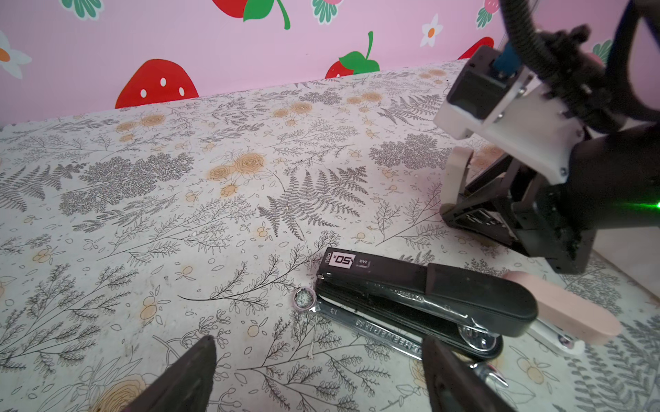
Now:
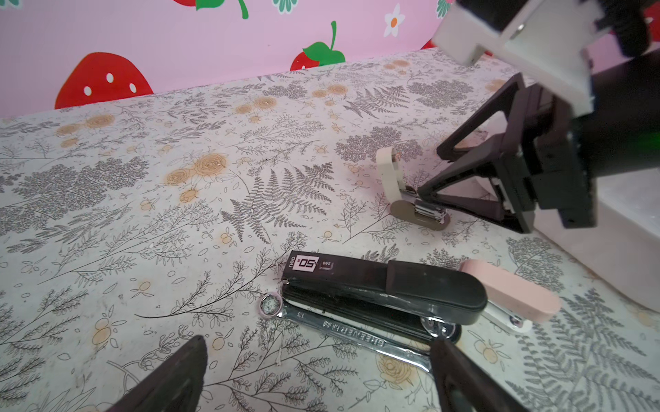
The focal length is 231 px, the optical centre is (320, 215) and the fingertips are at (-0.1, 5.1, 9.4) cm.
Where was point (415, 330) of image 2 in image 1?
[451, 339]
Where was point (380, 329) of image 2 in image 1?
[414, 334]
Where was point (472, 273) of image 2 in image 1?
[520, 283]
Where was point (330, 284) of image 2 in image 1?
[365, 282]
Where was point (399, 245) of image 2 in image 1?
[434, 252]
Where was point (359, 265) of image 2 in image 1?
[396, 266]
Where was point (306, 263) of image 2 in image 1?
[342, 260]
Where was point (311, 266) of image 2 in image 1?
[348, 263]
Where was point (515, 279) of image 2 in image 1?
[567, 295]
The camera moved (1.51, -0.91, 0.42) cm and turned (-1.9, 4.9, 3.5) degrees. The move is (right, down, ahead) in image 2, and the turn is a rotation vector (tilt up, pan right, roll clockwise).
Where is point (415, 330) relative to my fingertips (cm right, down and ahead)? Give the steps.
Match in image 1: (451, 339)
Lens distortion: small
With the camera's turn undone = (451, 339) rotated by (1.9, -4.9, -3.5) degrees = (431, 317)
Parallax in x = 431 - 415 = 16 px
Pixels from centre = 431 - 320 = 111 px
Depth = (focal length * move right - pixels from centre * move ahead) / parallax = (231 * 1.51 - 111 * 0.42) / 16 = (348.81 - 46.62) / 16 = 302.19 / 16 = 18.9 cm
Right of the camera ~ 7.8 cm
Down from the camera ~ 8.8 cm
Offset = (right, down, depth) - fingertips = (7.8, 8.8, 18.9) - (-0.1, 5.1, 9.4) = (7.9, 3.7, 9.5) cm
Between the fingers? no
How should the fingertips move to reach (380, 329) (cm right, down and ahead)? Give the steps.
Match in image 1: (414, 334)
Lens distortion: small
With the camera's turn undone = (414, 334) rotated by (1.9, -4.9, -3.5) degrees = (397, 316)
Parallax in x = 397 - 380 = 17 px
Pixels from centre = 397 - 320 = 77 px
Depth = (focal length * move right - pixels from centre * move ahead) / parallax = (231 * 1.51 - 77 * 0.42) / 17 = (348.81 - 32.34) / 17 = 316.47 / 17 = 18.6 cm
Right of the camera ~ 4.8 cm
Down from the camera ~ 8.6 cm
Offset = (right, down, depth) - fingertips = (4.8, 8.6, 18.6) - (-0.1, 5.1, 9.4) = (4.9, 3.5, 9.2) cm
Between the fingers? no
